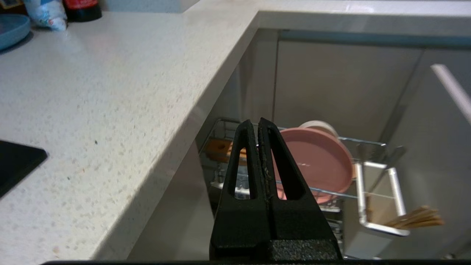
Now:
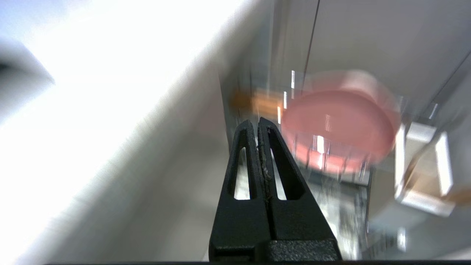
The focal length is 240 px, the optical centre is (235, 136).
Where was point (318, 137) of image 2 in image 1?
hidden
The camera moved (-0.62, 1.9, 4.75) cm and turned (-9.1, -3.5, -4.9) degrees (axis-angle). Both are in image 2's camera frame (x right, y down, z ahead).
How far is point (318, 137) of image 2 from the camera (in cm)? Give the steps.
Same point in image 1: hidden, so can't triangulate
Depth by eye ~ 46.8 cm
